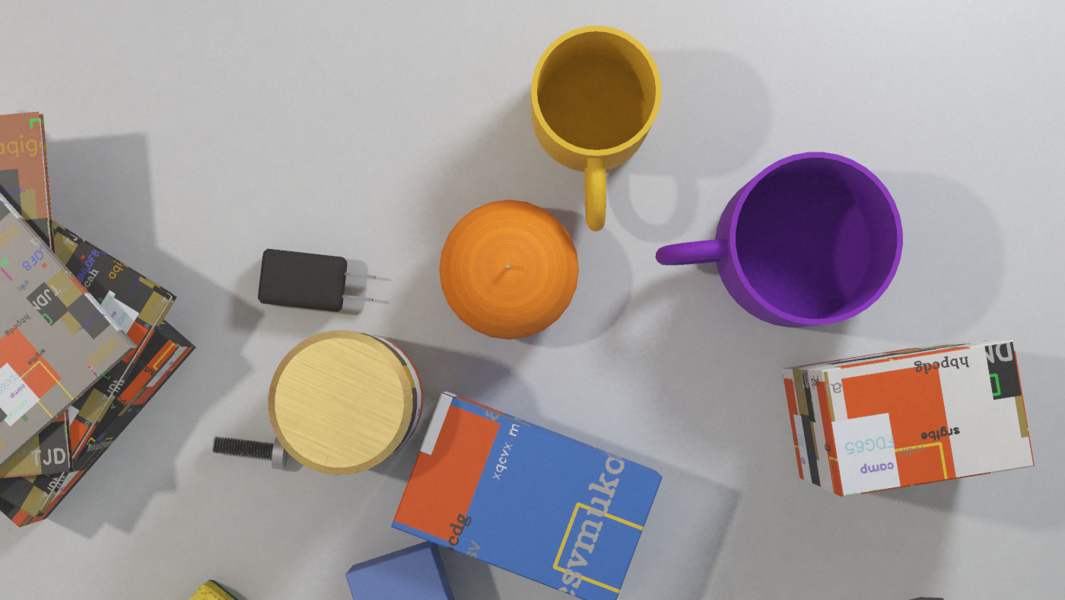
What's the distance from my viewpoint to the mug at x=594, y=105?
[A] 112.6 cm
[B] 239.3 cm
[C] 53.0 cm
A
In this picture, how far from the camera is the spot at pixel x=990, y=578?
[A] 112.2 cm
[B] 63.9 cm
A
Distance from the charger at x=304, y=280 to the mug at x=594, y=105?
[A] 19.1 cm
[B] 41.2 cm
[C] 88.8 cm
A
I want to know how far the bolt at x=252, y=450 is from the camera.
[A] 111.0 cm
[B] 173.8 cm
A
